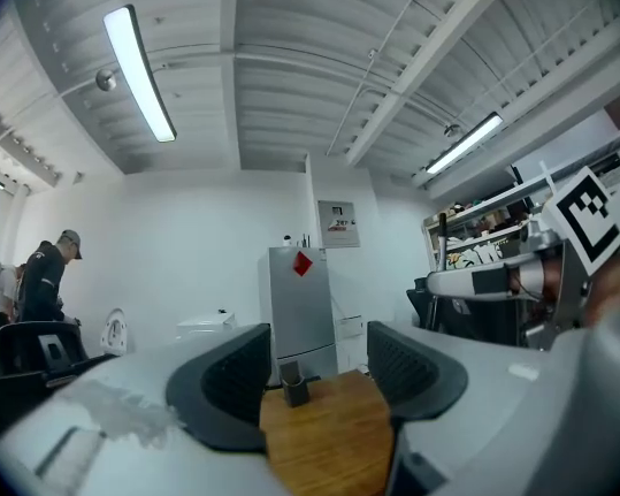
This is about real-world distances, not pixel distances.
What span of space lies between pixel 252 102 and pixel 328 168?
115.4cm

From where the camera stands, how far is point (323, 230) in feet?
6.073

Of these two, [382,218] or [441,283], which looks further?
[382,218]

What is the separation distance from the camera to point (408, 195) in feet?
8.695

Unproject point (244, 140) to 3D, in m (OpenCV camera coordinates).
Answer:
(-0.780, -1.244, 1.760)

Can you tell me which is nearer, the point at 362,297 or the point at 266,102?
the point at 266,102

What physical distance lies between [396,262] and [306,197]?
1.513m

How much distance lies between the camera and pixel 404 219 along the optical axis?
97.80 inches

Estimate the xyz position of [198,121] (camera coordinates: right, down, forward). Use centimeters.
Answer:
(-116.3, -127.8, 135.5)

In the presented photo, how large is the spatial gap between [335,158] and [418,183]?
1.678m

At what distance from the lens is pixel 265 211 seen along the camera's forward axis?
1939 mm

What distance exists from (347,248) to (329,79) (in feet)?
5.469

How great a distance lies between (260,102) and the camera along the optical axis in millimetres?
1316

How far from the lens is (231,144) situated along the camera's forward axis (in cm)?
156.0

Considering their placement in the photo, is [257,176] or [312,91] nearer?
[312,91]

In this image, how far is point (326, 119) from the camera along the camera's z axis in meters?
1.574

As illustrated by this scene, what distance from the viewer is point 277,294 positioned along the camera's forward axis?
1.229 meters

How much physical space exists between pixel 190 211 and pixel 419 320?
3302 mm

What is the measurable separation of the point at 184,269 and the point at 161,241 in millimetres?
432

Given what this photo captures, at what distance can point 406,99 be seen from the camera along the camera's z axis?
105.8 centimetres

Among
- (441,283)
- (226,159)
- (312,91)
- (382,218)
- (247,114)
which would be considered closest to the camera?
(441,283)

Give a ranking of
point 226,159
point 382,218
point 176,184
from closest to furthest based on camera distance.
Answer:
1. point 176,184
2. point 226,159
3. point 382,218

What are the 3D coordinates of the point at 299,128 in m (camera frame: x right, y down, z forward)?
(-0.124, -1.328, 1.680)
